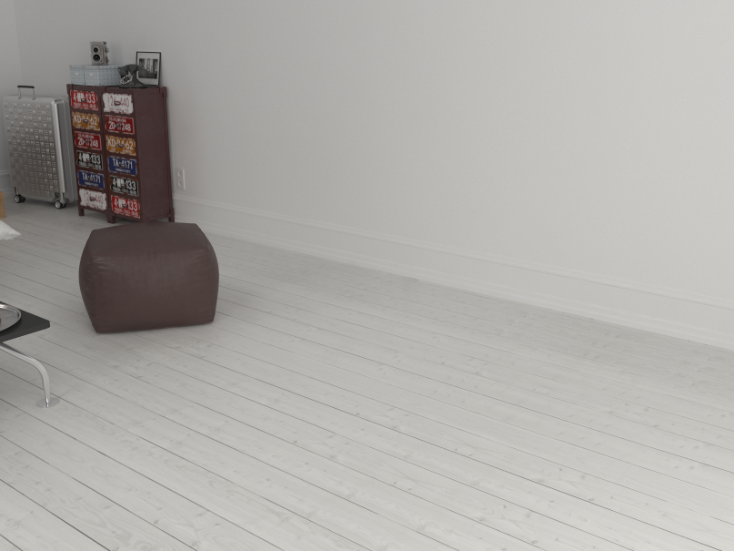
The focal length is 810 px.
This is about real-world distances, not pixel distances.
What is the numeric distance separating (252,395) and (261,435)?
31 cm

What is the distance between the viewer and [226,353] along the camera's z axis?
11.0 ft

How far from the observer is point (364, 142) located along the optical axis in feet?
14.5

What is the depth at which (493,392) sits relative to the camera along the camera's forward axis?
9.95 ft

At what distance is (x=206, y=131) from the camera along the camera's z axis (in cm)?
518

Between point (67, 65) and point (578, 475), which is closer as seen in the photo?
point (578, 475)

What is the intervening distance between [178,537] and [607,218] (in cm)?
242

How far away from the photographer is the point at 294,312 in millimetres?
3851

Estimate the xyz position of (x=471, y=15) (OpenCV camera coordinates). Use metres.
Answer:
(0.50, -1.24, 3.87)

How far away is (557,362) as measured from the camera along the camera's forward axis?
10.9 ft

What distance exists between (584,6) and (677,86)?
536 mm

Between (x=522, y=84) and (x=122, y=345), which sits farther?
(x=522, y=84)

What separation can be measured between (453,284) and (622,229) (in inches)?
37.4

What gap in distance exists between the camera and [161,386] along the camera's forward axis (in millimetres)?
3041

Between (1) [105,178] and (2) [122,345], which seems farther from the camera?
(1) [105,178]

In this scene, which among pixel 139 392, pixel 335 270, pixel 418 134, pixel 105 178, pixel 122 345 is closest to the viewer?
pixel 139 392

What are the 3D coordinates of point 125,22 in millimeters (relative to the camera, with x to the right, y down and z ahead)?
(-1649, -1723, 5429)

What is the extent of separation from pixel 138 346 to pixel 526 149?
200cm

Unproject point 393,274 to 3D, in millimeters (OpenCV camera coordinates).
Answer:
(145, -5, 4467)

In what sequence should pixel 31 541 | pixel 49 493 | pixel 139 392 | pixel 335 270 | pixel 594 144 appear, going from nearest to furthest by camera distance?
pixel 31 541 → pixel 49 493 → pixel 139 392 → pixel 594 144 → pixel 335 270

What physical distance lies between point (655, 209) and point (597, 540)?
1.82m

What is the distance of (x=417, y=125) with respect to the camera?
419cm

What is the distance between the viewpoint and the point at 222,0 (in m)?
4.83
